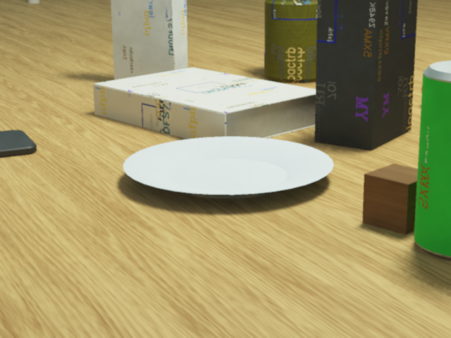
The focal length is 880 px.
**Check which of the plate at x=228, y=166 and the block at x=390, y=198 is farther from the camera. Answer in a sentence.**
That would be the plate.

**What distance is the book at x=206, y=104 from the camera at? Tell me briefly.**
About 87.1 centimetres.

**Which one is closer to the lens, point x=407, y=34 or point x=429, y=173, in this image? Answer in a sentence.**
Point x=429, y=173 is nearer.

**Camera distance of point x=63, y=265? Answer in a sentence.**
The depth is 56.6 centimetres.

**Any idea how far the plate at x=228, y=166 is from the block at x=390, y=198? Tell me briefly.**
approx 19.2 centimetres

